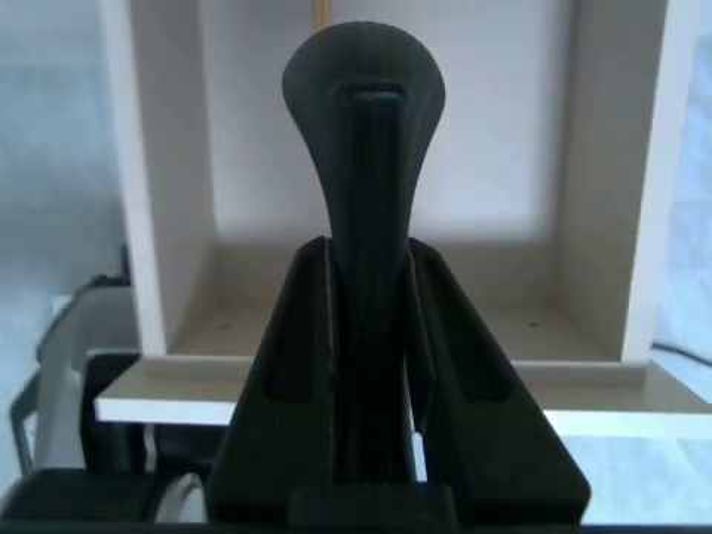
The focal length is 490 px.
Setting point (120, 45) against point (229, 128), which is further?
point (229, 128)

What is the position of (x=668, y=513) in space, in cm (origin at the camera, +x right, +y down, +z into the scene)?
(63.1, 50.1, 100.0)

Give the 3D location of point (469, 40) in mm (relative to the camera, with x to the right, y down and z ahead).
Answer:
(99, -199, 427)

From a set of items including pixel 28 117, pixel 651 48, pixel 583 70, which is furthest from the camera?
pixel 28 117

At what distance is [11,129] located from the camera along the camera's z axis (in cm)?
82.2

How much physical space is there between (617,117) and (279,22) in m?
0.29

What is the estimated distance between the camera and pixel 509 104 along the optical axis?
1.447 feet

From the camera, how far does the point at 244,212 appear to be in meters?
0.47

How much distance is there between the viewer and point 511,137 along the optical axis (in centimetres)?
44.9

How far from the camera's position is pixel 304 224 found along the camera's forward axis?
1.566ft

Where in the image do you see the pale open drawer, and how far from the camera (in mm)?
(147, 177), 336 mm

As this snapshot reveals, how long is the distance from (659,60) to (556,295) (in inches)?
9.02

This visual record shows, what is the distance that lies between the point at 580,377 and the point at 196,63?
0.40m

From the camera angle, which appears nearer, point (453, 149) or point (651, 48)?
point (651, 48)

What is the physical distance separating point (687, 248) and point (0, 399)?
1338 mm

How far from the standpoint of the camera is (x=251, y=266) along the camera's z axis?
482 mm

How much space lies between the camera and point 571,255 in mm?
437

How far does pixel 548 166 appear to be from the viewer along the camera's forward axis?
45.4 centimetres
